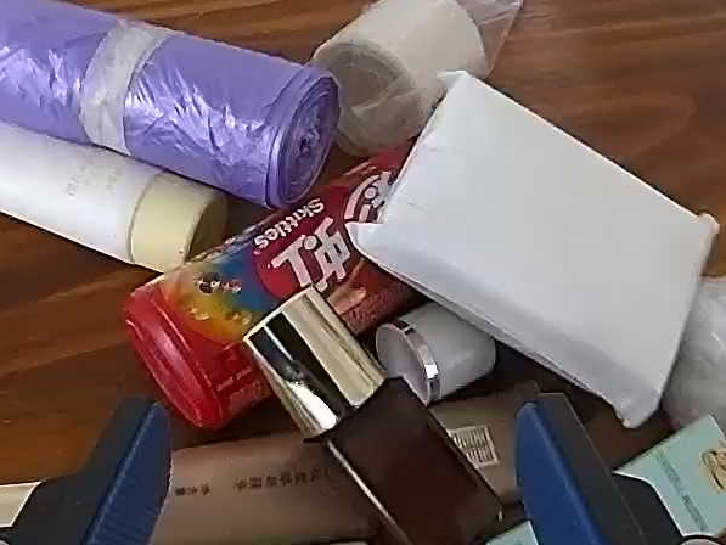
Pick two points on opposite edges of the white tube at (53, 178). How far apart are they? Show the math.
Actual size ≈ 2.2 cm
Edges: (36, 228), (67, 142)
Size in pixels = √((67 − 36)² + (228 − 142)²) = 91 px
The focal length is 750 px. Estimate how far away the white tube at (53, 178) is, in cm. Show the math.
Depth = focal length × actual size ÷ size in pixels = 750 × 2.2 ÷ 91 = 18.1 cm
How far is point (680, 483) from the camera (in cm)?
13.5
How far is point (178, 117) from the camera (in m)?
0.154
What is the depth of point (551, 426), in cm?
10.2
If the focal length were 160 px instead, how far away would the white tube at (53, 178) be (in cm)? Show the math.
Depth = focal length × actual size ÷ size in pixels = 160 × 2.2 ÷ 91 = 3.9 cm
